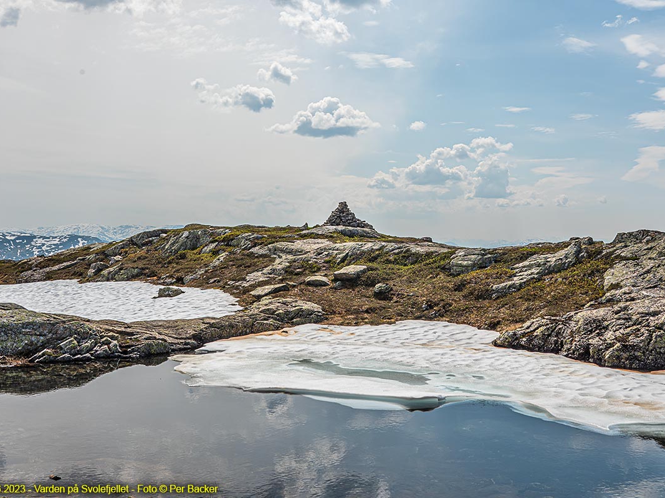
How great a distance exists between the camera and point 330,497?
8852 mm

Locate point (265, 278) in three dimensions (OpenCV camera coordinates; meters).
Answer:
(-6.05, 2.68, 39.86)

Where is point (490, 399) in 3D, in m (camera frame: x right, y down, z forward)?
(5.40, 5.15, 15.01)

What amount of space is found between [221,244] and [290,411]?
4467cm

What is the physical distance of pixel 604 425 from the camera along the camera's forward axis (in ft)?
41.2

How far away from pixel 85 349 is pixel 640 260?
104 feet

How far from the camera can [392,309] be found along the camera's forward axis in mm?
30772

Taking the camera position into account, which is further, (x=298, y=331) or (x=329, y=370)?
(x=298, y=331)

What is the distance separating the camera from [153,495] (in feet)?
28.9

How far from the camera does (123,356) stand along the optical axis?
21.1 m

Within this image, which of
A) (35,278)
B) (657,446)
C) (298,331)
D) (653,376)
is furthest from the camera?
(35,278)

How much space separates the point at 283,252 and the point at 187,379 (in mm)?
31311

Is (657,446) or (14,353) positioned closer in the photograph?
(657,446)

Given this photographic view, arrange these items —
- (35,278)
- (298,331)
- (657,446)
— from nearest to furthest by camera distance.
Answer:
(657,446) < (298,331) < (35,278)

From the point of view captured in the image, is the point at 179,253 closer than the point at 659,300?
No

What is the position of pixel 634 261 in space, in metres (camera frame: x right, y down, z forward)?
(19.05, 0.77, 27.48)

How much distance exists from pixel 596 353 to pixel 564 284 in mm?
10437

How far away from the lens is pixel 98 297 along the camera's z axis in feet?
122

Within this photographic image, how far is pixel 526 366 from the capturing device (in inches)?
739

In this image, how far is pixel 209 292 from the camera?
119ft

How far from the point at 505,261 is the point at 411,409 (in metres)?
26.2

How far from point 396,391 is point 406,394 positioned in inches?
16.2

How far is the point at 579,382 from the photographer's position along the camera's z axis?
1632 centimetres
